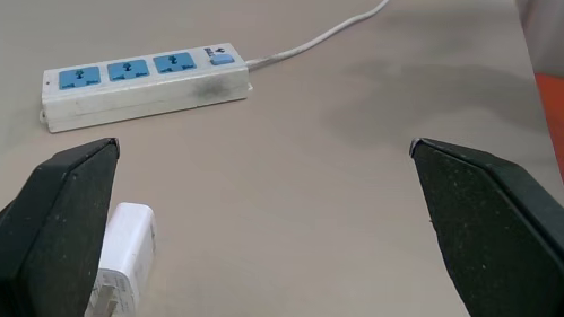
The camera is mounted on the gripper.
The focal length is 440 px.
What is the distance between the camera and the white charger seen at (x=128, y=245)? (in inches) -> 9.1 in.
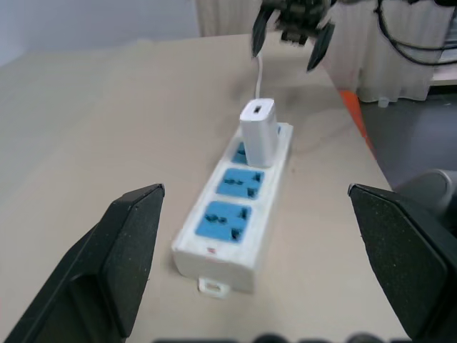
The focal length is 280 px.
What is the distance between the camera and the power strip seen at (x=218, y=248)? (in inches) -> 7.5 in.
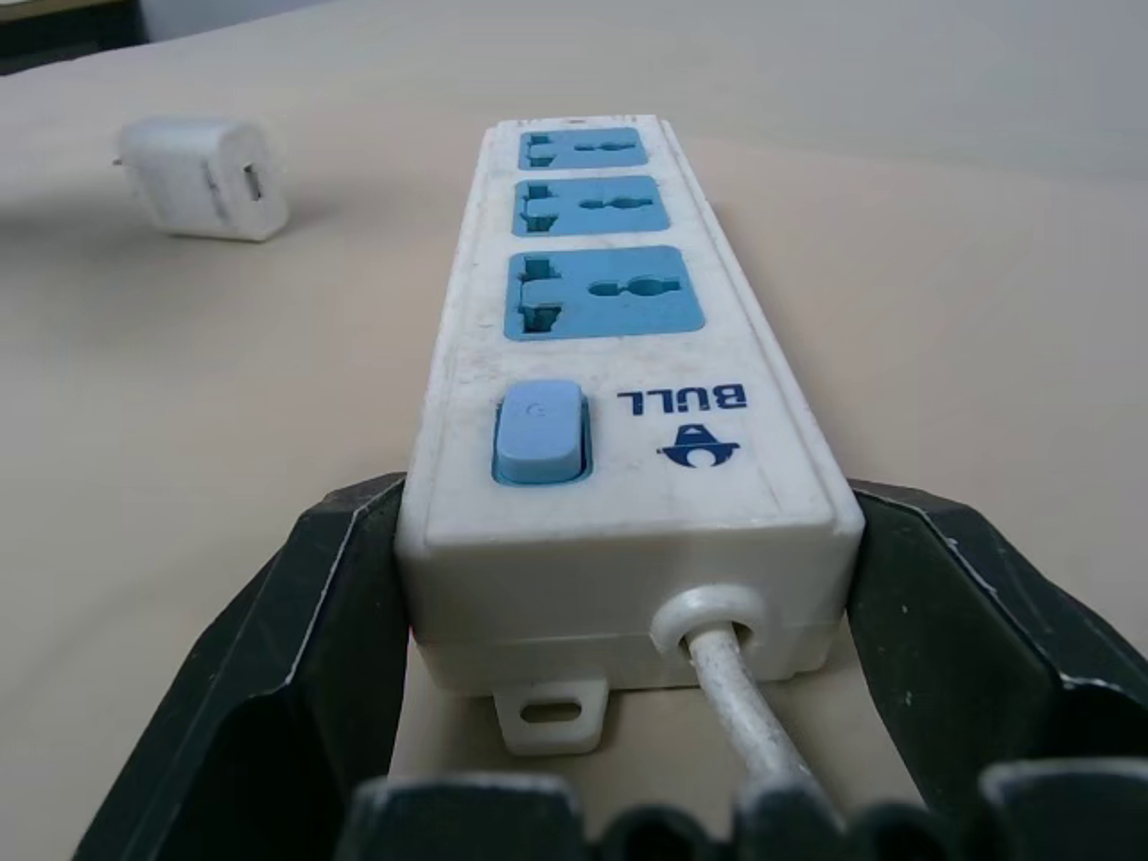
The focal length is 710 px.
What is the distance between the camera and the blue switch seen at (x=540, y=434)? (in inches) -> 3.5 in.
